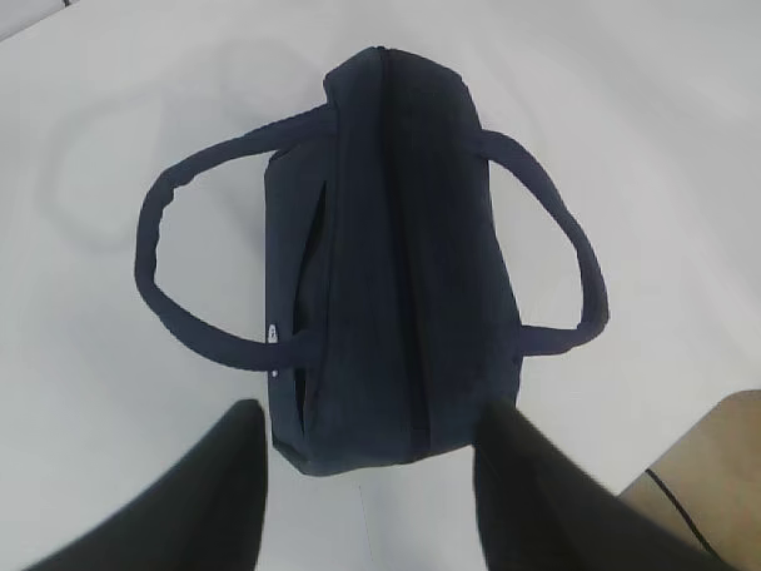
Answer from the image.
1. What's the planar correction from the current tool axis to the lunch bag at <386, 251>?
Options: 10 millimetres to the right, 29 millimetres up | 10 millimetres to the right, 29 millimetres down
10 millimetres to the right, 29 millimetres down
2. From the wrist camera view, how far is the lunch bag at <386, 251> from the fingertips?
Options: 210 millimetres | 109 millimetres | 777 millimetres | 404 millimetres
210 millimetres
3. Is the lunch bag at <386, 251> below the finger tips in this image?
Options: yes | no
no
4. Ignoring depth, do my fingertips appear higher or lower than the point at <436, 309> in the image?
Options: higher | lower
lower
